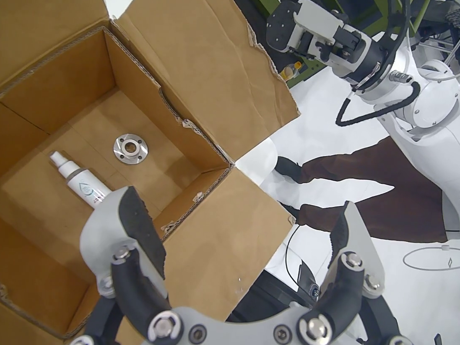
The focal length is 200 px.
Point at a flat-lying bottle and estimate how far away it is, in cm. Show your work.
Position in the image: (80, 181)
Opposite edges: (68, 187), (85, 168)
Apparent size = sqrt((85 - 68)^2 + (187 - 168)^2) = 25 px
Actual size ≈ 3.8 cm
Depth = focal length * actual size / apparent size = 200 * 3.8 / 25 = 30.4 cm
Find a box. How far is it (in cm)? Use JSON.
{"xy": [191, 53], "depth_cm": 23.9}
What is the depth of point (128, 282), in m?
0.08
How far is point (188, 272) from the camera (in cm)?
24.8
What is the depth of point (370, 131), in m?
1.72
